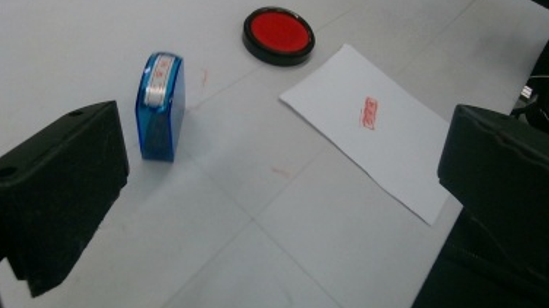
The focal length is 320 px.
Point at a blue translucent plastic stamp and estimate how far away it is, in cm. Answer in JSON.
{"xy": [161, 101], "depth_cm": 17.6}
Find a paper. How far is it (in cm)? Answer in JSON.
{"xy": [387, 132], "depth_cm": 27.2}
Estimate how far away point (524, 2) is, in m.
0.47
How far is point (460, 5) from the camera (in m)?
0.43
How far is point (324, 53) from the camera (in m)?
0.31
